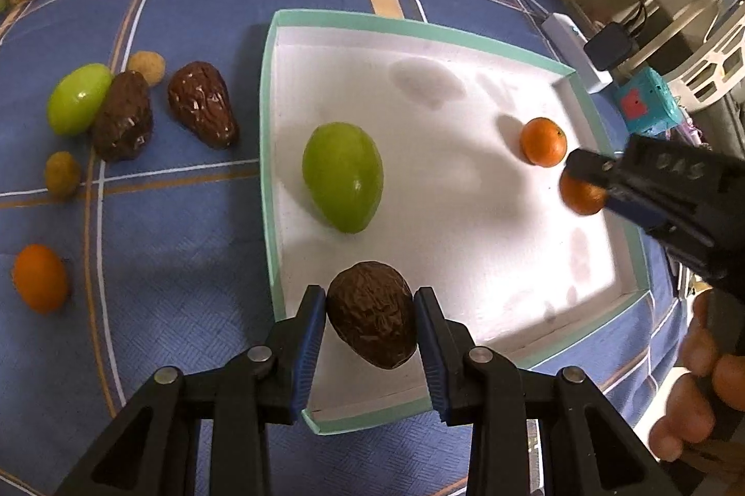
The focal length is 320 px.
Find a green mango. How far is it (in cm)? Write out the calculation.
Location: (343, 183)
Opposite edges: (334, 122), (353, 233)
Size in pixels = sqrt((353 - 334)^2 + (233 - 122)^2) = 113 px
Physical size: about 5.3 cm
Depth = focal length * physical size / size in pixels = 320 * 5.3 / 113 = 15.0 cm
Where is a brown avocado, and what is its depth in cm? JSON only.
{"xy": [371, 322], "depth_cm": 10.6}
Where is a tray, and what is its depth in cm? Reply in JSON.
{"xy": [464, 36], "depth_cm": 21.2}
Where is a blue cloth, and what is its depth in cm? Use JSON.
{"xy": [179, 235], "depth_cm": 14.2}
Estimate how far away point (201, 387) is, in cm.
6.4
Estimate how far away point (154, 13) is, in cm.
17.2
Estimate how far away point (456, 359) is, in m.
0.074
